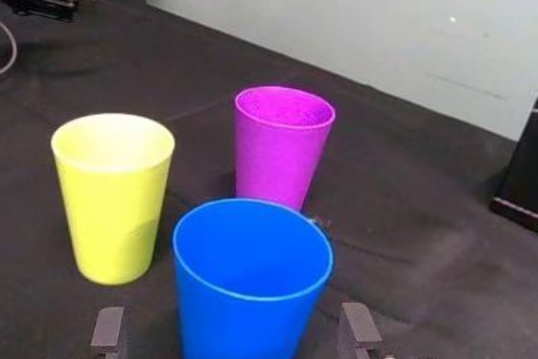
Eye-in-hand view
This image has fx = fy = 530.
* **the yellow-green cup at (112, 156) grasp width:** 5 centimeters
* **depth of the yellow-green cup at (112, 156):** 31 centimeters
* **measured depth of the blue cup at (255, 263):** 25 centimeters
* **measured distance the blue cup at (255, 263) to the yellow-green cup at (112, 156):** 11 centimeters
